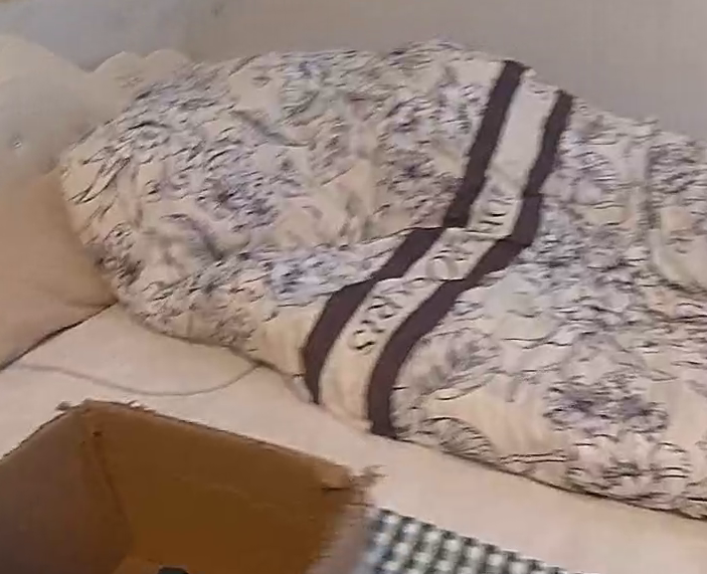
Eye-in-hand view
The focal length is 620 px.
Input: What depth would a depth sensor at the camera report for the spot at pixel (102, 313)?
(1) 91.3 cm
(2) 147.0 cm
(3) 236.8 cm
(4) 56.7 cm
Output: (1)
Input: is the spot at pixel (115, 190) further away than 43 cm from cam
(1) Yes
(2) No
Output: (1)
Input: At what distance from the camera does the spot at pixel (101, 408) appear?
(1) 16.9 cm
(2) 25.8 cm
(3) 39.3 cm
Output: (3)
